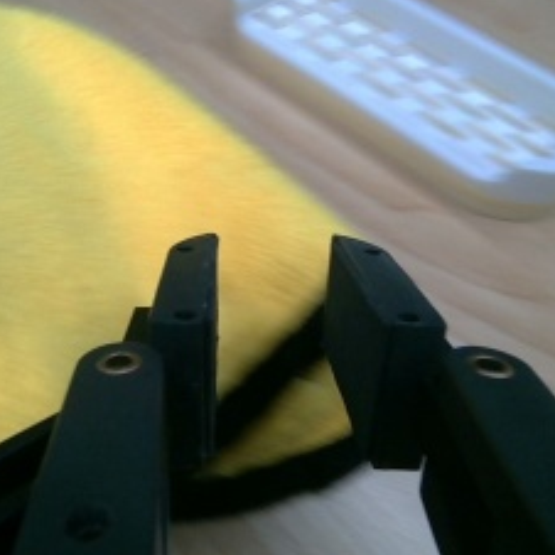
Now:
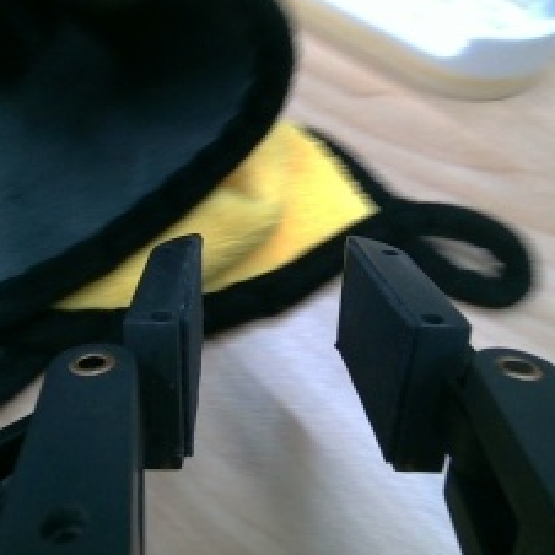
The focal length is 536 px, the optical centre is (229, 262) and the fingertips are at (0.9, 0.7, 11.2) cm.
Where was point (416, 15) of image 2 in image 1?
[455, 134]
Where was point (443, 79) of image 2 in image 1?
[480, 200]
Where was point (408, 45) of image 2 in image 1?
[448, 165]
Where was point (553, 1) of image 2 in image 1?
out of view
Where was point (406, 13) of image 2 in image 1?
[446, 131]
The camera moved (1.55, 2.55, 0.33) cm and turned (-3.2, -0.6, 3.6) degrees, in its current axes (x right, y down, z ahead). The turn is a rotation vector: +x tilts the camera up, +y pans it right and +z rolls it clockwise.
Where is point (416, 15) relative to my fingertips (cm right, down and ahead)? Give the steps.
Same point in image 1: (455, 134)
Lens distortion: small
Without the rotation = (455, 134) rotated by (3.2, 0.6, -3.6) degrees = (456, 87)
Parallax in y = 87 - 15 = 72 px
Pixels from centre = 87 - 262 = -175 px
Depth = (focal length * move down - pixels from centre * move ahead) / parallax = (536 * 2.55 - (-175) * 0.33) / 72 = (1366.8 - (-57.75)) / 72 = 1424.55 / 72 = 19.8 cm
Right of the camera = (x - centre x) * depth / focal length = (416 - 229) * 19.8 / 536 = 6.9 cm
Down from the camera = (y - centre y) * depth / focal length = (15 - 262) * 19.8 / 536 = -9.1 cm
Offset = (right, down, depth) - fingertips = (6.9, -9.1, 19.8) - (0.9, 0.7, 11.2) = (6.0, -9.8, 8.6) cm
Between the fingers? no
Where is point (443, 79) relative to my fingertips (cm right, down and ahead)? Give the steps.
Same point in image 1: (480, 200)
Lens distortion: small
Without the rotation = (480, 200) rotated by (3.2, 0.6, -3.6) degrees = (484, 153)
Parallax in y = 153 - 79 = 74 px
Pixels from centre = 153 - 262 = -109 px
Depth = (focal length * move down - pixels from centre * move ahead) / parallax = (536 * 2.55 - (-109) * 0.33) / 74 = (1366.8 - (-35.97)) / 74 = 1402.77 / 74 = 19.0 cm
Right of the camera = (x - centre x) * depth / focal length = (443 - 229) * 19.0 / 536 = 7.6 cm
Down from the camera = (y - centre y) * depth / focal length = (79 - 262) * 19.0 / 536 = -6.5 cm
Offset = (right, down, depth) - fingertips = (7.6, -6.5, 19.0) - (0.9, 0.7, 11.2) = (6.7, -7.2, 7.8) cm
Between the fingers? no
